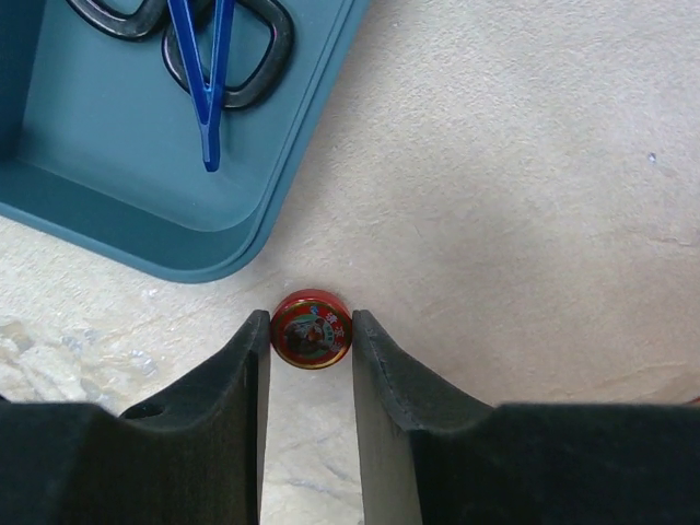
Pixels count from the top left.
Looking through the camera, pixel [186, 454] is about 5cm away.
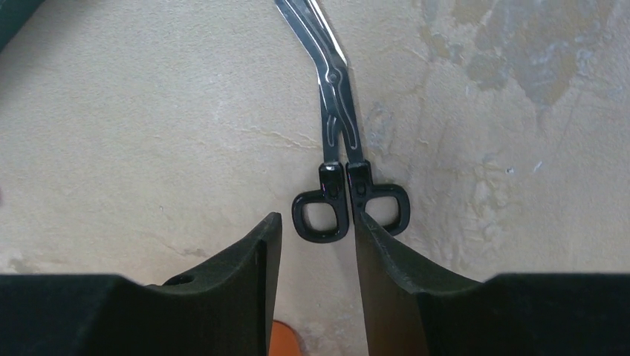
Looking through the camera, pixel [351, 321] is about 22cm away.
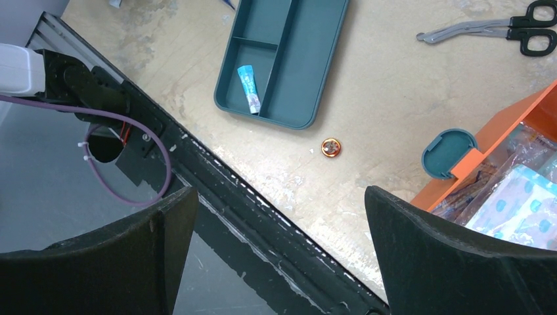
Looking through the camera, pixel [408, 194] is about 36cm away.
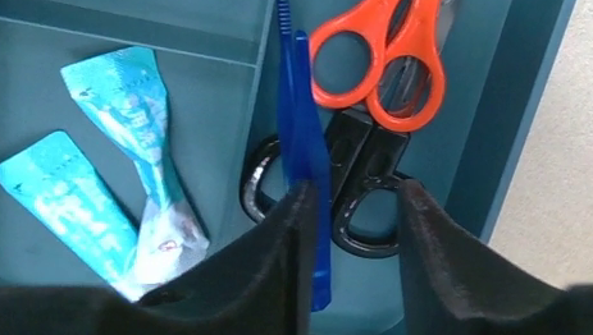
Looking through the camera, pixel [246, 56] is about 15cm away.
